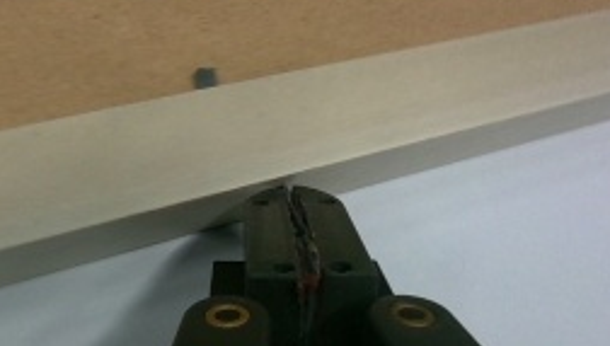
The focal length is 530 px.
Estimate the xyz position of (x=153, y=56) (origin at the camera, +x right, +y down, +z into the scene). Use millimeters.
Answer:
(-47, -36, 162)

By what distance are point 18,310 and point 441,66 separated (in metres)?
0.132

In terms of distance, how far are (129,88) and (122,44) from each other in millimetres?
17

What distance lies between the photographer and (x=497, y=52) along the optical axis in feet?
0.556

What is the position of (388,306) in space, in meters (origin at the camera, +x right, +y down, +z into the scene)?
(0.012, 0.019, 0.077)

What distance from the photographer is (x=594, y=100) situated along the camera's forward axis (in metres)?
0.171

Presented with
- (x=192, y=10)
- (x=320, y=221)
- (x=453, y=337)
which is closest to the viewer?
(x=453, y=337)

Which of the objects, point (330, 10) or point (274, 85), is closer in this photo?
point (274, 85)

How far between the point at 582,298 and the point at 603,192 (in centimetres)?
3.9

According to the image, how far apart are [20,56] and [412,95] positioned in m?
0.115

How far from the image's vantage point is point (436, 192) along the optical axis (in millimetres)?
165

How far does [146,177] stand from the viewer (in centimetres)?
11.1

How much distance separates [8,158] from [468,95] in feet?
0.393

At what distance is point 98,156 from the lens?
111mm

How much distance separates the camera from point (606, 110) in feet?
0.590

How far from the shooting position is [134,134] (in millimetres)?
118

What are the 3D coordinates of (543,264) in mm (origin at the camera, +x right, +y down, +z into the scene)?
(69, 27, 162)

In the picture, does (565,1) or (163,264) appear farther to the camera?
(565,1)

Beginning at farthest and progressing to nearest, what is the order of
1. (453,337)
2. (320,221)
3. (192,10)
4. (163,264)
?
(192,10), (163,264), (320,221), (453,337)

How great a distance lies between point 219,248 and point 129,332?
32mm

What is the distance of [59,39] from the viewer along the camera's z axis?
6.21 inches

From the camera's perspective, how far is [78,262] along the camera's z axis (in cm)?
12.2

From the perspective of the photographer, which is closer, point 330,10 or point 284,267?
point 284,267
